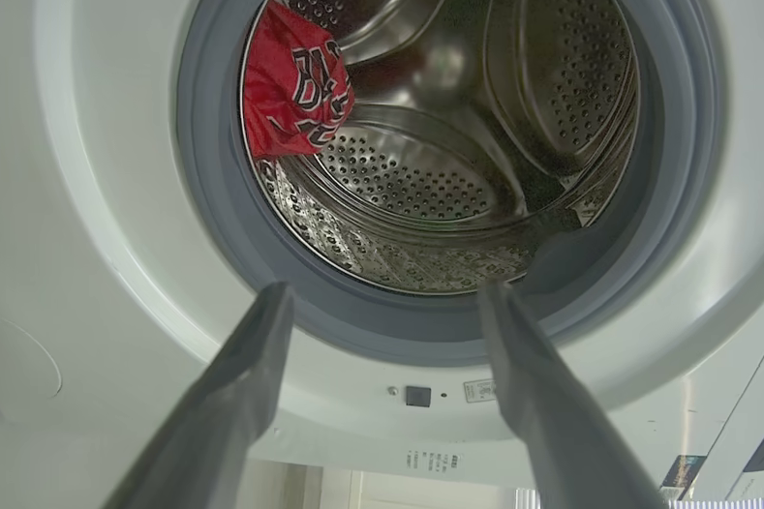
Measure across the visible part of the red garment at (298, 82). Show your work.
True span ≈ 11.9 cm
Opposite edges: (298, 14), (298, 154)
Span in the image = 154 − 14 = 140 px
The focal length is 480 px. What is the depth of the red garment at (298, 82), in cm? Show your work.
Depth = focal length × true span / span in the image = 480 × 11.9 / 140 = 40.8 cm
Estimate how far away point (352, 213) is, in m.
0.769
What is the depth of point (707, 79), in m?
0.269
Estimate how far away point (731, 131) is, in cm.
28.2
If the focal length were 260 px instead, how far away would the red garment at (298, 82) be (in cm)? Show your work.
Depth = focal length × true span / span in the image = 260 × 11.9 / 140 = 22.1 cm
